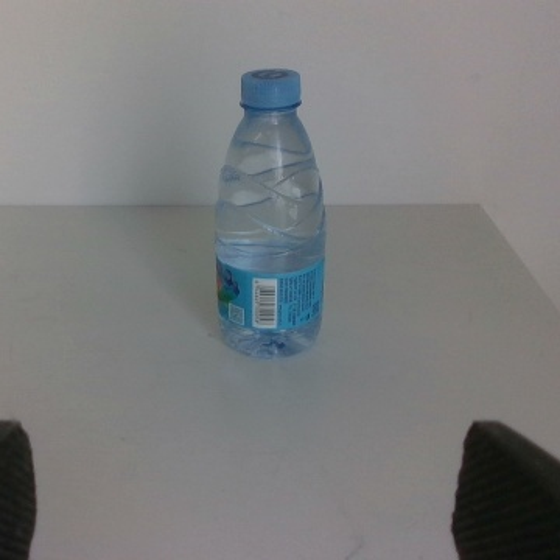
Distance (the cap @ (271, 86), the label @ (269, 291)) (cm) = 10.8
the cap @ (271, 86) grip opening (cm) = 3.0
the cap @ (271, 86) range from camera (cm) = 34.8
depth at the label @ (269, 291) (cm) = 38.3
